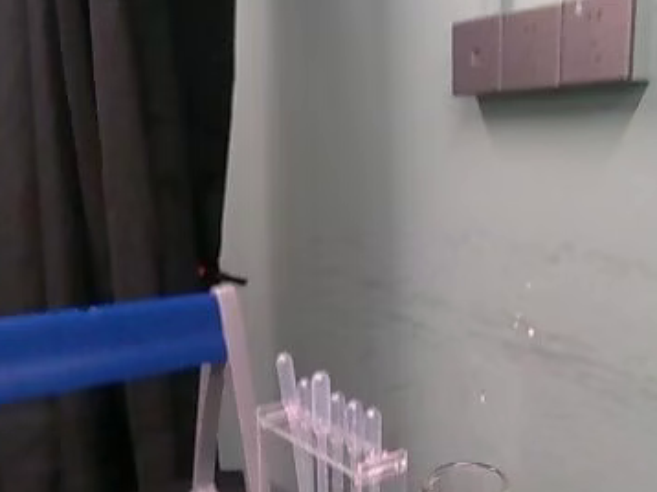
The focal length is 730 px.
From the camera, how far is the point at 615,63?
72.1 cm

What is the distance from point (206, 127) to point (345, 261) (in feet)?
1.101

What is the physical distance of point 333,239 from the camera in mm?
1268

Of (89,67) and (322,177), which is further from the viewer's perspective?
(322,177)

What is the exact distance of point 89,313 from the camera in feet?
2.246

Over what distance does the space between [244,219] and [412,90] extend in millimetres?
597

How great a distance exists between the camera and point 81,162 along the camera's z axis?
1.106 m

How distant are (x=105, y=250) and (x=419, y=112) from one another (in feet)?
1.632

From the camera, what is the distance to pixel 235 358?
29.74 inches

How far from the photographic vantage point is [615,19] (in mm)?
719

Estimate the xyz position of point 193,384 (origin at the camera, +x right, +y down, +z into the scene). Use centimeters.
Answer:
(-19.5, 20.3, 106.9)

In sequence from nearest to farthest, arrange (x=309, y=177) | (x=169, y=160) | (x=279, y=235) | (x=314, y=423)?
(x=314, y=423) → (x=169, y=160) → (x=309, y=177) → (x=279, y=235)

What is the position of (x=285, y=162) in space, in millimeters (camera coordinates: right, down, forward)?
(-76, -152, 1392)

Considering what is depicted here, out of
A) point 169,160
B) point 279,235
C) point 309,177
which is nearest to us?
point 169,160

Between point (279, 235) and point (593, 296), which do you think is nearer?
point (593, 296)

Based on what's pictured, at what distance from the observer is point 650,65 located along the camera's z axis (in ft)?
2.379

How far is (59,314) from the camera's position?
2.205 ft

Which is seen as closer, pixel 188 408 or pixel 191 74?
pixel 188 408

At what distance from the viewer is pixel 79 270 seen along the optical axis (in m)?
1.150

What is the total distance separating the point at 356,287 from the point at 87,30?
1.773 feet

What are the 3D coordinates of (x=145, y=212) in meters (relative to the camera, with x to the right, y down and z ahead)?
(-0.243, -0.043, 1.023)

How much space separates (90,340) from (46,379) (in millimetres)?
50

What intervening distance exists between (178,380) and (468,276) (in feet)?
1.441
